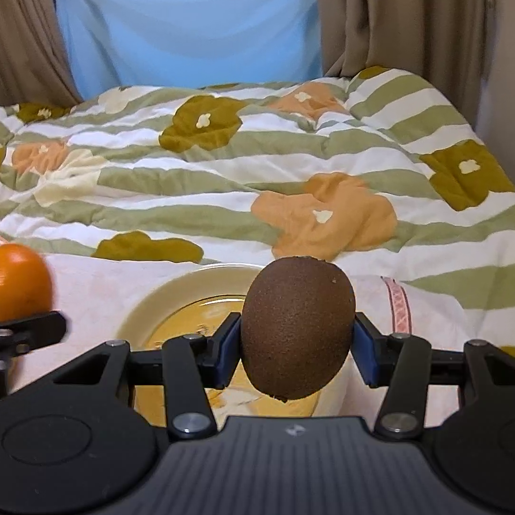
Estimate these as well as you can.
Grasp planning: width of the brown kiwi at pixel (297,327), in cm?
4.1 centimeters
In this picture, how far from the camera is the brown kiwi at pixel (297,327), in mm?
117 millimeters
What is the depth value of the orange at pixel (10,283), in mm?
136 millimeters
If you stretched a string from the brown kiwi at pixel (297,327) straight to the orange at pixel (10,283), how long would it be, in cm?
14.6 centimeters
